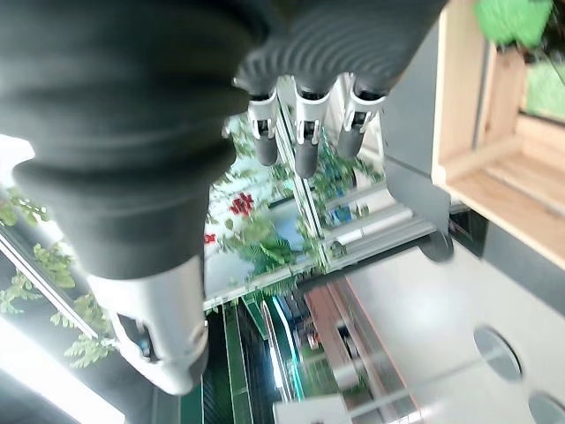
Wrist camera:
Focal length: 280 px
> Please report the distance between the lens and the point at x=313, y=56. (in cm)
7.2
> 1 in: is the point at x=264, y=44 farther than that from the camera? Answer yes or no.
yes
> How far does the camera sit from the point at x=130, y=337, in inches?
3.1
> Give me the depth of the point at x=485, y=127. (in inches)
17.3
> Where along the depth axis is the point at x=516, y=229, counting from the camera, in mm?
381
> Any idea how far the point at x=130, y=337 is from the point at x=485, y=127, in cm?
55.5
